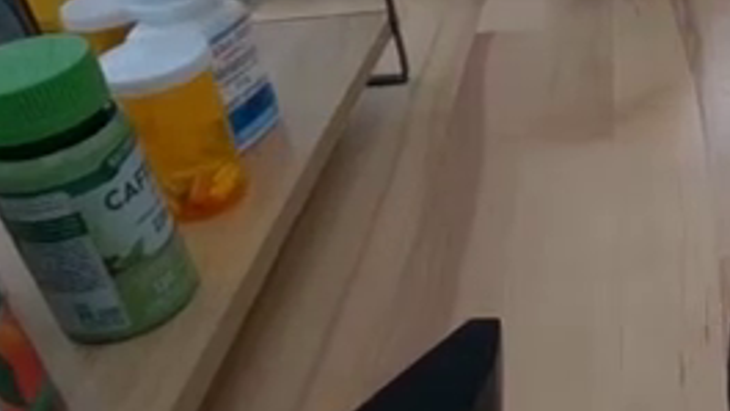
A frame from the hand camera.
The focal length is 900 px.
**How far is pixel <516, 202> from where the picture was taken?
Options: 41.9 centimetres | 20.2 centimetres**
41.9 centimetres

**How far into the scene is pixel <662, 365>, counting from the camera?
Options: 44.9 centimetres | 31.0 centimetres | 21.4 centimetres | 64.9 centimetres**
31.0 centimetres

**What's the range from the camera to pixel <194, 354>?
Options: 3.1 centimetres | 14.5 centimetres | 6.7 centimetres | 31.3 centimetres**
31.3 centimetres

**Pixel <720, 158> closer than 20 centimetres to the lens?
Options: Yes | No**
No

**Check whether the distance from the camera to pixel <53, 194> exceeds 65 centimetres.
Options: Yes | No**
No

